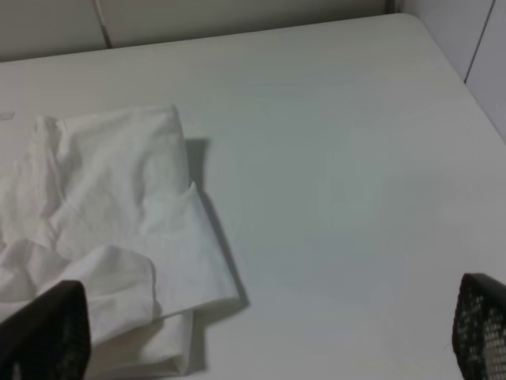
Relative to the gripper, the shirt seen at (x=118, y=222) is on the left.
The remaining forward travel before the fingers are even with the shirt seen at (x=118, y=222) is 12 in.
